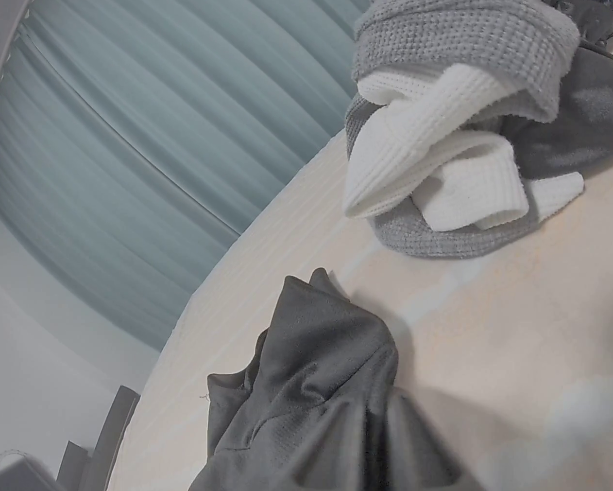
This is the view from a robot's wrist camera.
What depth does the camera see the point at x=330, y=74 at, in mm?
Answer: 1112
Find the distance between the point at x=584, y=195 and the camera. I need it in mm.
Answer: 63
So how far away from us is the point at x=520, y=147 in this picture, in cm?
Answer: 8
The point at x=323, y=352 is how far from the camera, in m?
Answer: 0.11
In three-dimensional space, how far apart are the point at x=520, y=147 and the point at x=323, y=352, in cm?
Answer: 13
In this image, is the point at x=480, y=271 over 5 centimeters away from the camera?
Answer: Yes
